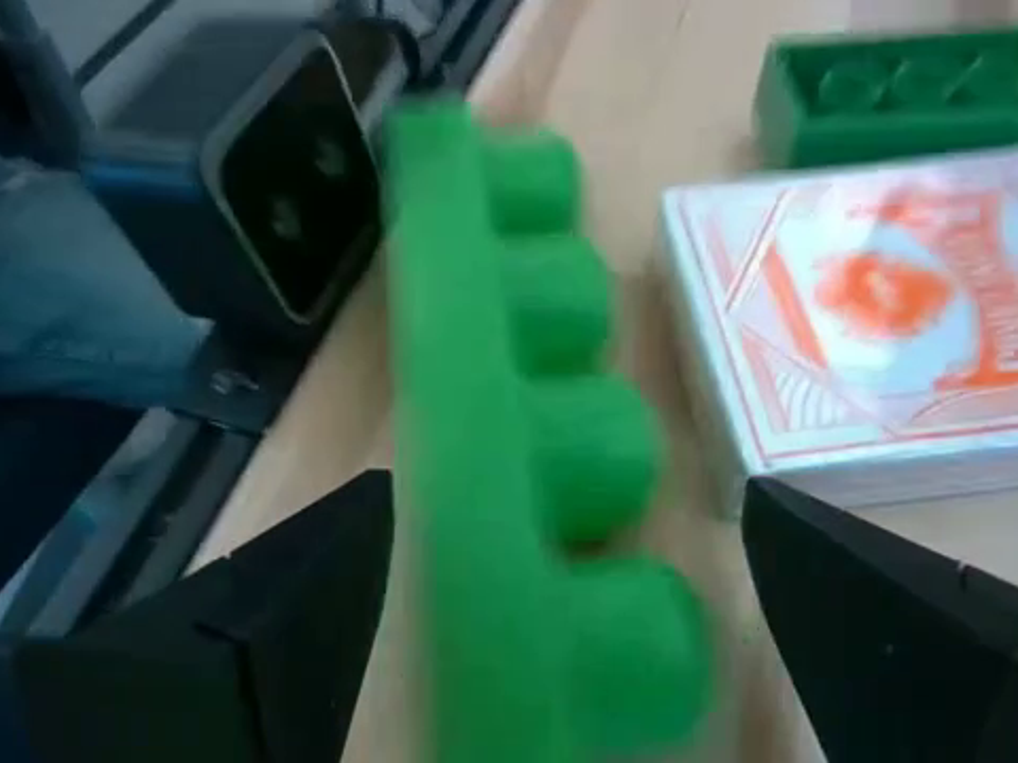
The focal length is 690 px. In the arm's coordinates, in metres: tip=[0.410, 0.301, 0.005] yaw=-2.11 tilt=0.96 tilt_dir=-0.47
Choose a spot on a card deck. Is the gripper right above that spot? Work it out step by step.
Card deck: pixel (929, 338)
Where the gripper would land: (572, 501)
Gap right in the picture ≈ 0.064 m
Gap up in the picture ≈ 0.029 m
Picture right, in the arm's axes = (cos(yaw), sin(yaw)) = (cos(-2.11), sin(-2.11)) = (-0.513, -0.858)
Picture up, in the arm's axes = (-sin(yaw), cos(yaw)) = (0.858, -0.513)
Move = gap right · picture right + gap up · picture up = 0.064 · (-0.513, -0.858) + 0.029 · (0.858, -0.513) = (-0.008, -0.070) m
Target = tip + move = (0.410, 0.301) + (-0.008, -0.070) = (0.402, 0.231) m
Length of the move = √((-0.008)² + (-0.070)²) = 0.070 m
Lined up (within 0.02 m)? 0.070 ≥ 0.02, so no
